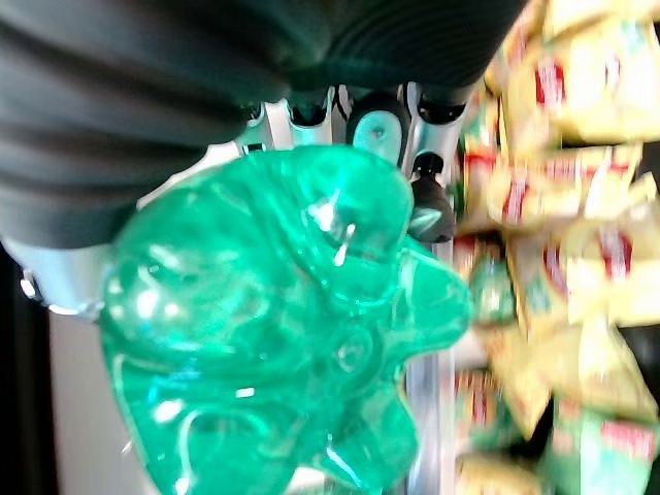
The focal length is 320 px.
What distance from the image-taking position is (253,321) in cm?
8.9

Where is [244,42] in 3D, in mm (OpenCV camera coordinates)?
(-13, -42, 63)

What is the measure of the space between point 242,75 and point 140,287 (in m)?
0.059

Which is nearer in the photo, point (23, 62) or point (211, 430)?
point (23, 62)

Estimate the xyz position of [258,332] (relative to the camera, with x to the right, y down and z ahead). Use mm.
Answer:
(-16, 20, 92)

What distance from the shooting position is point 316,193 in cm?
10.2

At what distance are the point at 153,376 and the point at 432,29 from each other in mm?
117

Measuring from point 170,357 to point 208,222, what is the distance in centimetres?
4.0

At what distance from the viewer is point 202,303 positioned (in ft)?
0.287

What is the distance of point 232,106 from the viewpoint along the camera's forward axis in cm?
7.7

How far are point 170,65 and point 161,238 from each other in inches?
1.80

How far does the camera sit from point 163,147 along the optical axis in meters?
0.079

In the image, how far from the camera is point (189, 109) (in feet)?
0.235

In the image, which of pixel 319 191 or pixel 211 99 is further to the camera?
pixel 319 191

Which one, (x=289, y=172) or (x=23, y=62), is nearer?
(x=23, y=62)

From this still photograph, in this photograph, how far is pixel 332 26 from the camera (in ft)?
0.227

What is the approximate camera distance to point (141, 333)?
0.292 feet

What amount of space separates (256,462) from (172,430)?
0.026 metres

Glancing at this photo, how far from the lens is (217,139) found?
3.26 inches

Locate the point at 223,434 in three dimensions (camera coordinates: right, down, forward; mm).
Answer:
(-27, 50, 96)
